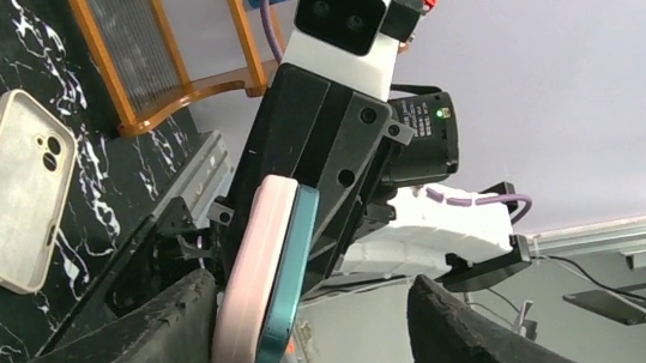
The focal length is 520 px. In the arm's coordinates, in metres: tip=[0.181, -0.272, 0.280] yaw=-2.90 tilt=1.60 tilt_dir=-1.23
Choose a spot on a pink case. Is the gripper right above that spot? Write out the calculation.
Pink case: pixel (239, 331)
Where the gripper would land: (303, 278)
Offset right in the picture ≈ -0.008 m
Offset up in the picture ≈ -0.020 m
Picture right, in the arm's axes = (cos(yaw), sin(yaw)) = (cos(-2.90), sin(-2.90)) = (-0.971, -0.239)
Picture up, in the arm's axes = (-sin(yaw), cos(yaw)) = (0.239, -0.971)
Move = offset right * picture right + offset up * picture up = -0.008 * (-0.971, -0.239) + (-0.020) * (0.239, -0.971) = (0.003, 0.021) m
New position = tip + move = (0.181, -0.272) + (0.003, 0.021) = (0.184, -0.251) m
Distance to move = sqrt(0.003^2 + 0.021^2) = 0.021 m
Lined up (within 0.02 m)? 0.021 >= 0.02, so no
